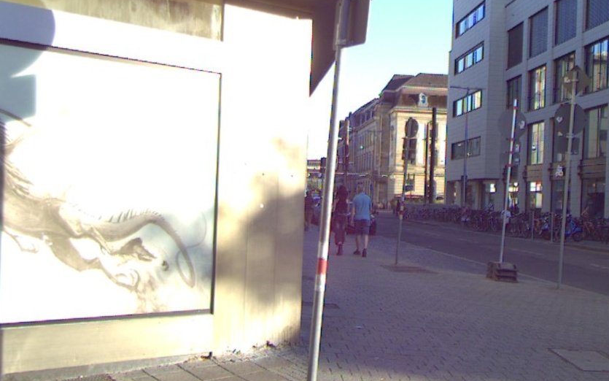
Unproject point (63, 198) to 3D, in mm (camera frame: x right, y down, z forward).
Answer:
(-1784, 55, 5354)

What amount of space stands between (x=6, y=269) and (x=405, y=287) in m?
7.28

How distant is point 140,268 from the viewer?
5.70m

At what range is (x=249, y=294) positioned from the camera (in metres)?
6.29

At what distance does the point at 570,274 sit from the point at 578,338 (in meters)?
8.79

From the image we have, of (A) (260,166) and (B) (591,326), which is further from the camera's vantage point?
(B) (591,326)

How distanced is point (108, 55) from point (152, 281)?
1.73 meters

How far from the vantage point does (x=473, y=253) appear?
21.8 meters

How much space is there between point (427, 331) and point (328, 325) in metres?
1.10

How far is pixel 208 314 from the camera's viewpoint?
612cm

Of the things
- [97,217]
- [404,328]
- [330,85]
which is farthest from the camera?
[404,328]

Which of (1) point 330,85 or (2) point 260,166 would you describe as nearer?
(1) point 330,85

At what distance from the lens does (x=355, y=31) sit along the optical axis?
442 centimetres

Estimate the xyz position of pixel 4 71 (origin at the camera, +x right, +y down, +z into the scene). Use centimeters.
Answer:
(-210, -80, 508)

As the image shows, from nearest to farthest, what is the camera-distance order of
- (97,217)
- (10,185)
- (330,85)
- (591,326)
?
(330,85) < (10,185) < (97,217) < (591,326)

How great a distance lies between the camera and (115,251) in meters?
5.64

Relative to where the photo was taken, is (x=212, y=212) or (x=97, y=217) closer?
(x=97, y=217)

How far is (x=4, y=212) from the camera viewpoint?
5083 millimetres

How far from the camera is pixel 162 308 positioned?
584cm

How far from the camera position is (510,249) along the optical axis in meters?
23.5

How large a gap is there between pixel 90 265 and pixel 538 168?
54.7 meters

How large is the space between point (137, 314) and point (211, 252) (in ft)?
2.56

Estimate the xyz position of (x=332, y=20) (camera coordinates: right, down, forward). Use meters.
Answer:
(0.17, -1.02, 4.50)
